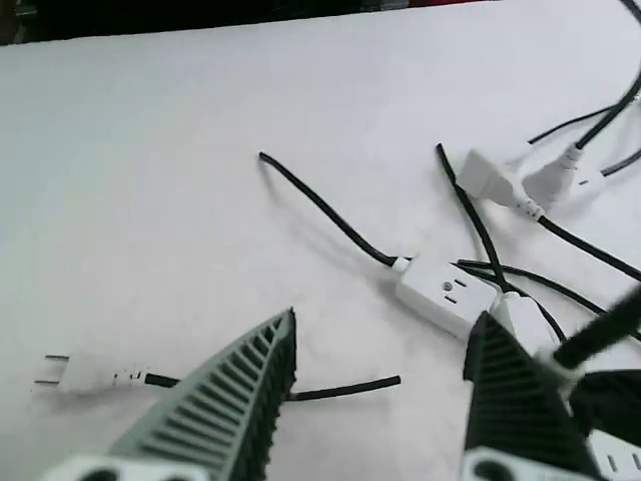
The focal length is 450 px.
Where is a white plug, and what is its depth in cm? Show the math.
Position in the image: (81, 373)
Opposite edges: (48, 373), (144, 373)
Size in pixels = 144 - 48 = 96 px
Real size ≈ 4.5 cm
Depth = focal length × real size / size in pixels = 450 × 4.5 / 96 = 21.1 cm
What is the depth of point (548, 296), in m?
0.24
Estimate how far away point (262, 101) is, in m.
0.29
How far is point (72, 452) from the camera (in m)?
0.20
